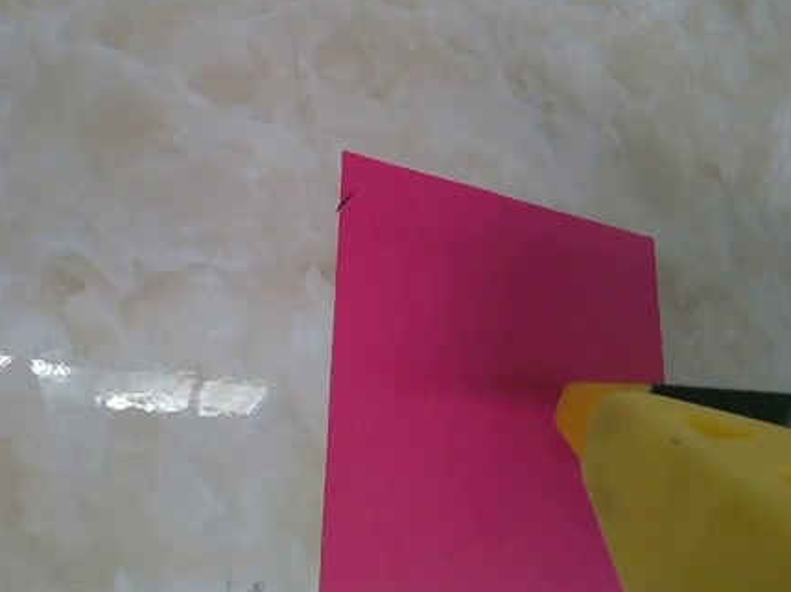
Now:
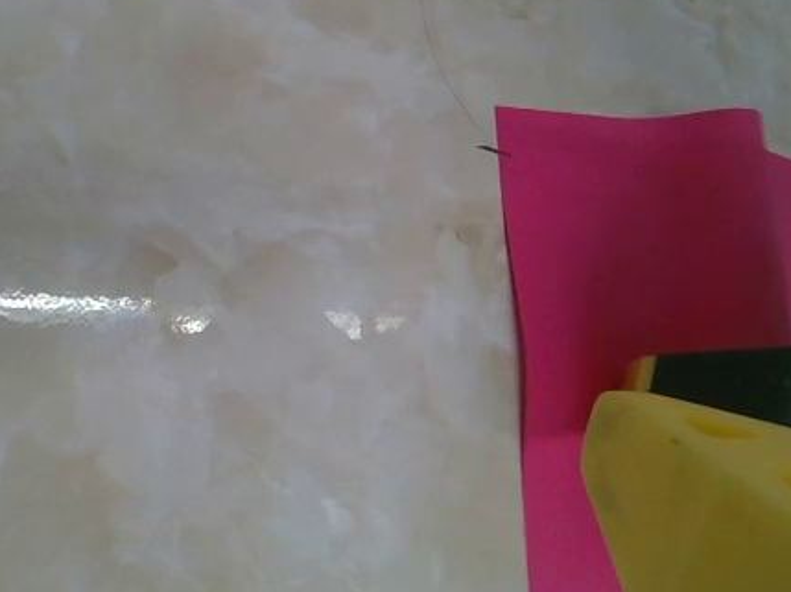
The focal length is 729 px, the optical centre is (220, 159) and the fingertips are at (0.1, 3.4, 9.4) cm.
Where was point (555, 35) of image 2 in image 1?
[408, 113]
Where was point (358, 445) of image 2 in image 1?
[232, 442]
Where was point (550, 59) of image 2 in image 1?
[404, 132]
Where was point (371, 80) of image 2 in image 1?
[253, 143]
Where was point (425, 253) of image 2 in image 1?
[293, 286]
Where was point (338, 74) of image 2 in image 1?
[225, 138]
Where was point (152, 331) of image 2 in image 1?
[61, 339]
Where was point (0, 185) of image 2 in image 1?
out of view
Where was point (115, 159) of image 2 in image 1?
[37, 199]
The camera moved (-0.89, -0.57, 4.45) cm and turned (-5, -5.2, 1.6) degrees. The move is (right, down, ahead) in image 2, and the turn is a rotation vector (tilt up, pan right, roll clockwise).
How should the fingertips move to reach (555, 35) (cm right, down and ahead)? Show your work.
Same point in image 1: (408, 113)
Lens distortion: small
Without the rotation = (408, 113) rotated by (5, 5.2, -1.6) degrees = (480, 40)
Shift in x = 480 - 555 = -75 px
Pixels from centre = 480 - 220 = 260 px
Depth = (focal length * move right - pixels from centre * move ahead) / shift = (729 * (-0.89) - 260 * 4.45) / (-75) = (-648.81 - 1157) / (-75) = -1805.81 / (-75) = 24.1 cm
Right of the camera = (x - centre x) * depth / focal length = (555 - 220) * 24.1 / 729 = 11.1 cm
Down from the camera = (y - centre y) * depth / focal length = (35 - 159) * 24.1 / 729 = -4.1 cm
Offset = (right, down, depth) - fingertips = (11.1, -4.1, 24.1) - (0.1, 3.4, 9.4) = (11.0, -7.5, 14.7) cm
Is that point where the fingertips would close? no
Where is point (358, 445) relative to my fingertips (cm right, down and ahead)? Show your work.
Same point in image 1: (232, 442)
Lens distortion: small
Without the rotation = (232, 442) rotated by (5, 5.2, -1.6) degrees = (304, 371)
Shift in y = 371 - 445 = -74 px
Pixels from centre = 371 - 159 = 212 px
Depth = (focal length * move down - pixels from centre * move ahead) / shift = (729 * (-0.57) - 212 * 4.45) / (-74) = (-415.53 - 943.4) / (-74) = -1358.93 / (-74) = 18.4 cm
Right of the camera = (x - centre x) * depth / focal length = (358 - 220) * 18.4 / 729 = 3.5 cm
Down from the camera = (y - centre y) * depth / focal length = (445 - 159) * 18.4 / 729 = 7.2 cm
Offset = (right, down, depth) - fingertips = (3.5, 7.2, 18.4) - (0.1, 3.4, 9.4) = (3.4, 3.8, 9.0) cm
Is that point where the fingertips would close? no
